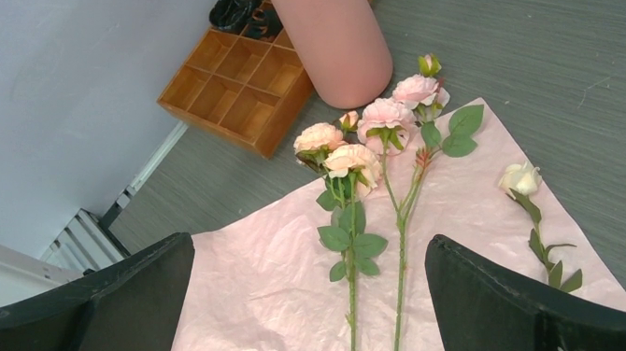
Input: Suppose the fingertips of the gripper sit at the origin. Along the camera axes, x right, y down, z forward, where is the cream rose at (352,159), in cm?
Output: (5.4, -6.4, 37.4)
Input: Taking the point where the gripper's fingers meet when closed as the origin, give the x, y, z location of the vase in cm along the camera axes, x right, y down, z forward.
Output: (1.7, -22.8, 31.4)
